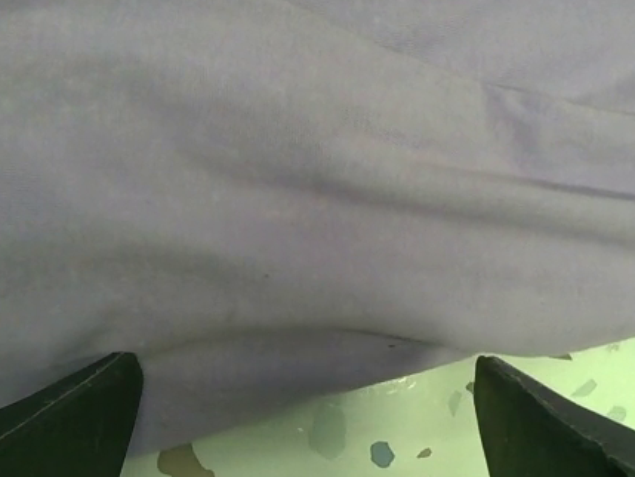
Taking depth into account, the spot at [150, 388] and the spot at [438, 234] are 9 centimetres apart.
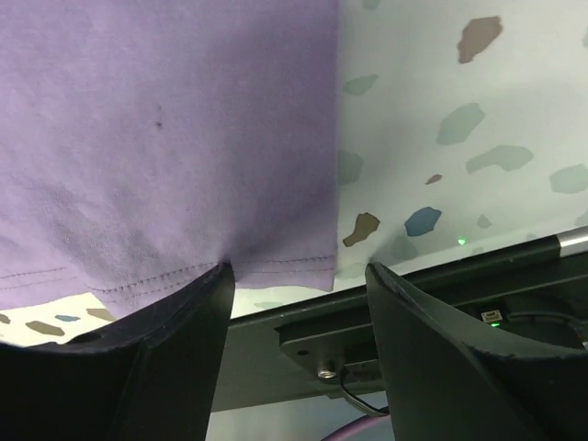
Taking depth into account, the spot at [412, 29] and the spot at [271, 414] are 29 centimetres apart.
